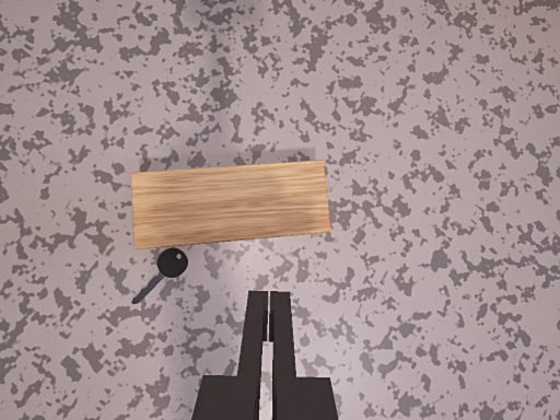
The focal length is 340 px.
<question>Is the block at (229, 203) to your left, gripper-wise?</question>
<answer>yep</answer>
<question>For the fingertips, which is closer: the key at (166, 269) or pixel (45, 149)?</question>
<answer>the key at (166, 269)</answer>
<question>What lateral offset separates pixel (351, 271) from the gripper's fingertips, in centimeters?</question>
<answer>6.5 cm right</answer>
<question>Distance, please: fingertips to pixel (503, 151). Answer in centimeters.</question>
<answer>25.7 cm</answer>
<question>So how far away from us is the block at (229, 203) in this picture, in centimeters?</question>
<answer>24.8 cm</answer>
<question>Which direction, up or down in its own view, must the hand go to point right at the block at (229, 203)?</question>
<answer>up</answer>
